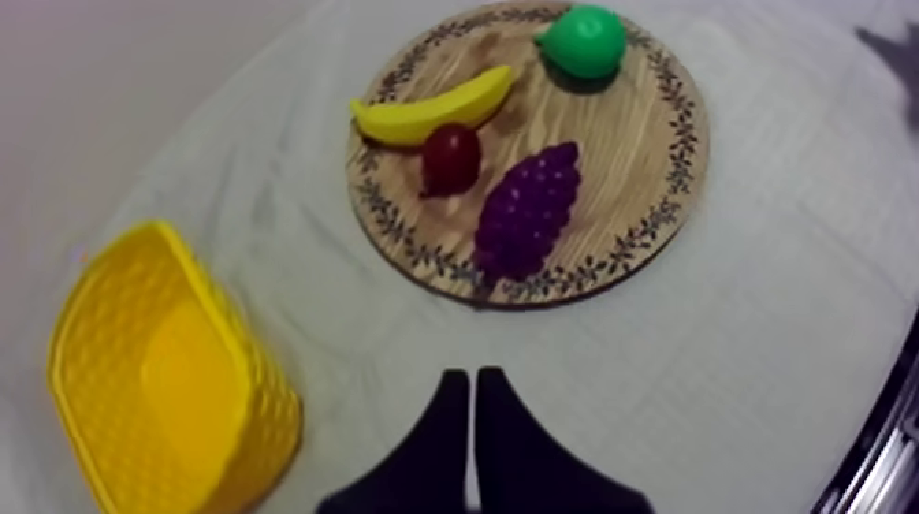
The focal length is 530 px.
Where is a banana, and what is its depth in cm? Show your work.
Pixel: (397, 123)
Edges: (358, 129), (506, 93)
Span in the image = √((506 - 358)² + (129 - 93)²) = 152 px
True span ≈ 13.9 cm
Distance from the camera = focal length · true span / span in the image = 530 · 13.9 / 152 = 48.5 cm
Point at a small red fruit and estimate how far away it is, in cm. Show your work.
Pixel: (451, 151)
Edges: (450, 194), (452, 123)
Span in the image = √((452 - 450)² + (194 - 123)²) = 71 px
True span ≈ 6.0 cm
Distance from the camera = focal length · true span / span in the image = 530 · 6.0 / 71 = 44.8 cm
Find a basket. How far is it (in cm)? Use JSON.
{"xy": [177, 401], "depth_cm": 43.7}
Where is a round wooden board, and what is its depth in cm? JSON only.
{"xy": [636, 123], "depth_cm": 43.4}
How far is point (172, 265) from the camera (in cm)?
42.4
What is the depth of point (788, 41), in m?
0.42
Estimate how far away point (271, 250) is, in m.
0.49
